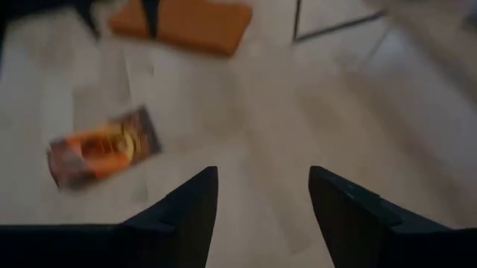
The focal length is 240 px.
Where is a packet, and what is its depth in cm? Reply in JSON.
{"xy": [100, 149], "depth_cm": 30.3}
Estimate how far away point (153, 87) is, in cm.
36.4
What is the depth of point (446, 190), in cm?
26.9
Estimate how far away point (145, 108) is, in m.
0.346
